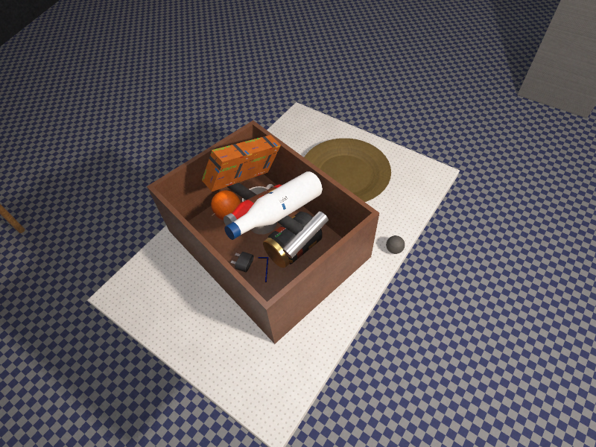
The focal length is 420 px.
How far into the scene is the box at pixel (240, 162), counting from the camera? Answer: 894mm
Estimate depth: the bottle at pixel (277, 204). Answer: 840mm
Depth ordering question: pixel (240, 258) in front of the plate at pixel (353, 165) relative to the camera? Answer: Yes
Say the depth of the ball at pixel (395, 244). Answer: 953mm
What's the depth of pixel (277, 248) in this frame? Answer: 911mm
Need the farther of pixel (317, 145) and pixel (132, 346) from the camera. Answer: Pixel (132, 346)
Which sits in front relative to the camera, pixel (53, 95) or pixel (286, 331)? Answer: Pixel (286, 331)
